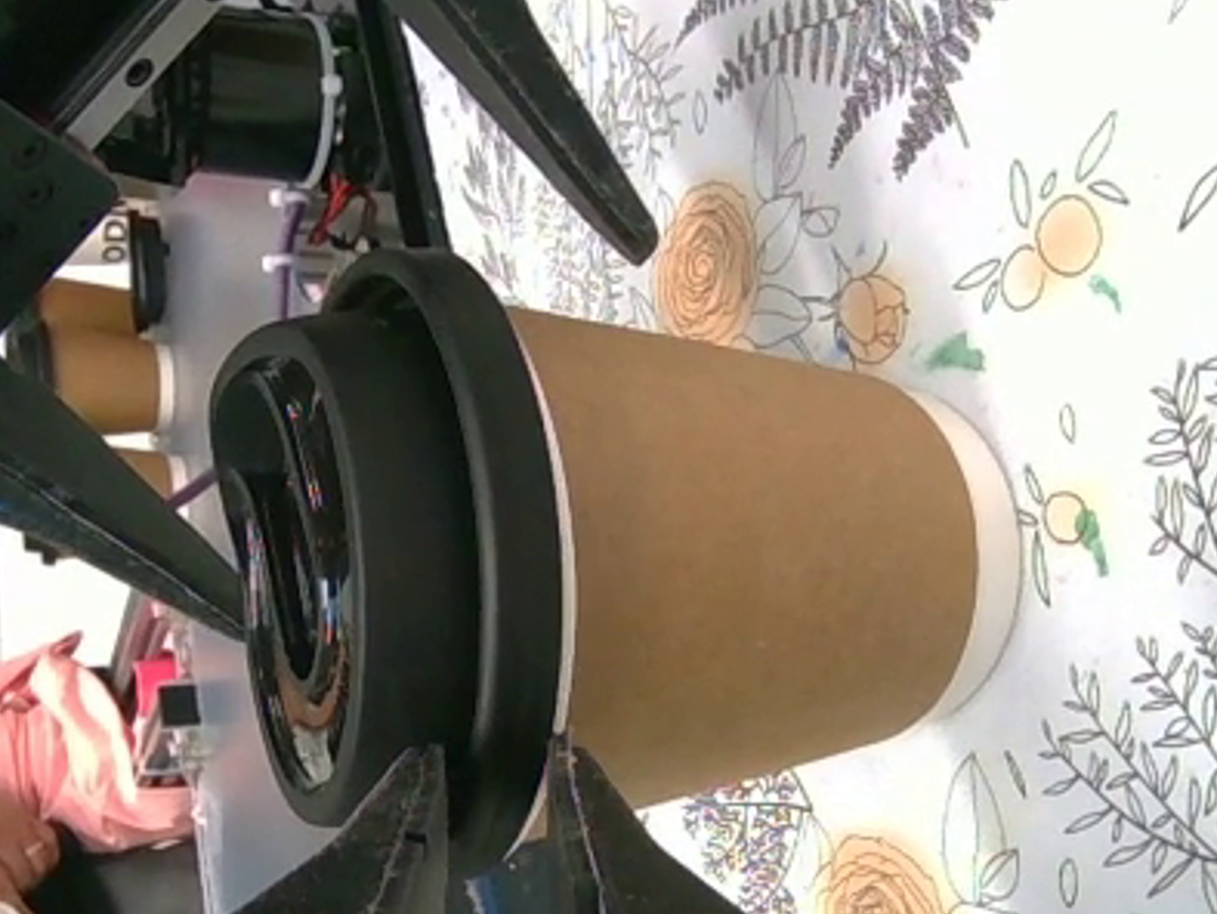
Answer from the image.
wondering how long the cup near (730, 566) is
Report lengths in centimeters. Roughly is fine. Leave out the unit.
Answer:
12
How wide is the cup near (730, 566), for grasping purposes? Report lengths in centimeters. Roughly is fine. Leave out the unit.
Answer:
7
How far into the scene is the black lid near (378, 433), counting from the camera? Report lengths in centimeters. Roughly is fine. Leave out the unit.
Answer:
14
